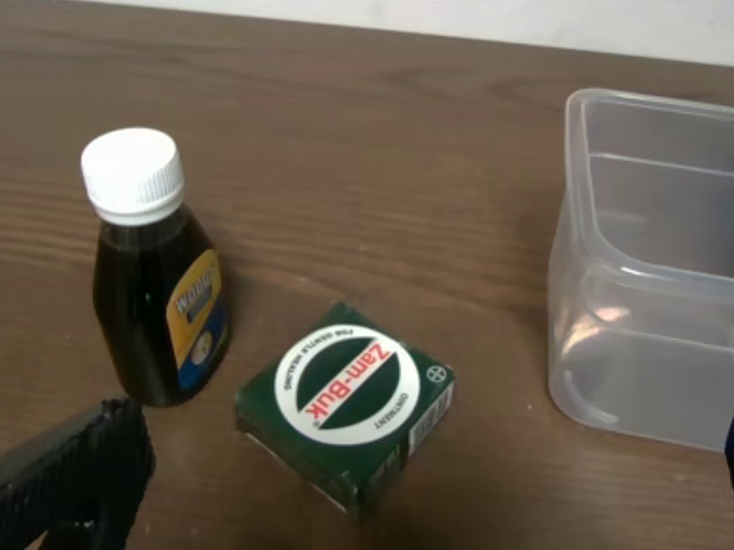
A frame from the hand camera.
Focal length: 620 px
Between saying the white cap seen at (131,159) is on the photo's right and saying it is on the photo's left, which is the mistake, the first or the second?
the first
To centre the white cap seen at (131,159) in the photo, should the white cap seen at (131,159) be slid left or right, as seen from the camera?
right
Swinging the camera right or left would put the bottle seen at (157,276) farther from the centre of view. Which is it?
right
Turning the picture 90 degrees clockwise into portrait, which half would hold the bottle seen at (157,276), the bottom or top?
top
